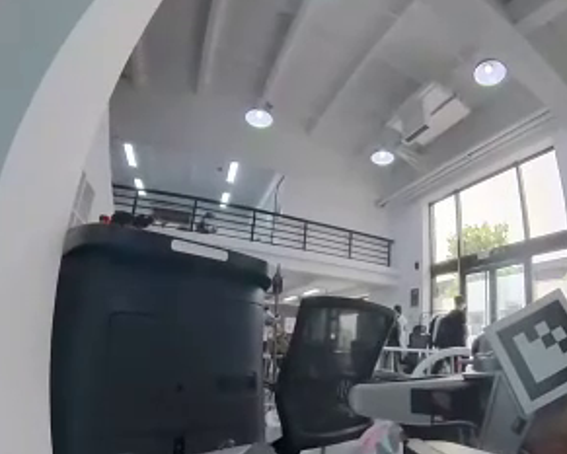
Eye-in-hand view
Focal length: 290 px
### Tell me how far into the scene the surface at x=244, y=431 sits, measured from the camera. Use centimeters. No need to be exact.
63

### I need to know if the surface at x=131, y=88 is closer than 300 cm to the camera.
no

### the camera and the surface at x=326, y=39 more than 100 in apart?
yes

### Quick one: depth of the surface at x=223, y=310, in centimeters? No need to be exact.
69

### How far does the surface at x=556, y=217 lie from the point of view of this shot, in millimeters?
3709

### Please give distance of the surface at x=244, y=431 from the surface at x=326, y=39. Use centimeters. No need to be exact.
589

